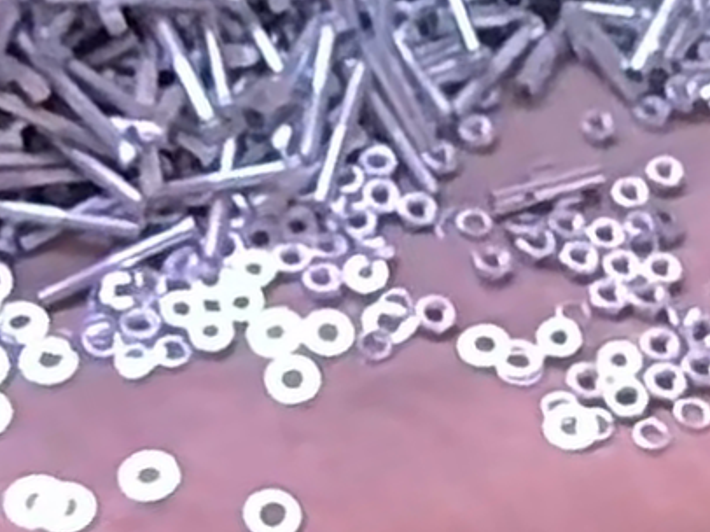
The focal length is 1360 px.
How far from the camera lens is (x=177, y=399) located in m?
0.429

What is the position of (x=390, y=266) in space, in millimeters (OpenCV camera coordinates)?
(12, 0, 461)

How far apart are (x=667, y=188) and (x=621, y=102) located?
0.131 feet

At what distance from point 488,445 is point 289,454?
0.207ft

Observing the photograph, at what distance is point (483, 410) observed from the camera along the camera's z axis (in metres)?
0.434

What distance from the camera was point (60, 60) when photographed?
0.463 m

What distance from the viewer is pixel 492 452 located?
0.425 metres

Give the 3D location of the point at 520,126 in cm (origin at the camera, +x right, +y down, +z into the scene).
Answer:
(6.1, -5.1, 50.0)

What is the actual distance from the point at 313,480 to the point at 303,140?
124 millimetres

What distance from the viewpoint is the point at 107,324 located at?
1.451ft

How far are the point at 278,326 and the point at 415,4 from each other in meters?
0.143

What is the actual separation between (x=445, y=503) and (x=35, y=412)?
0.426 feet

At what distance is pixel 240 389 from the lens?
0.432m

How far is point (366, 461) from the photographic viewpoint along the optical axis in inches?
16.54

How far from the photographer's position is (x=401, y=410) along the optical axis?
0.432 meters

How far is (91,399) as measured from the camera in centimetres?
42.7

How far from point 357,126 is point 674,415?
15.1 centimetres

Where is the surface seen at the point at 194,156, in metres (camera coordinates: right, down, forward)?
(-0.055, -0.037, 0.473)
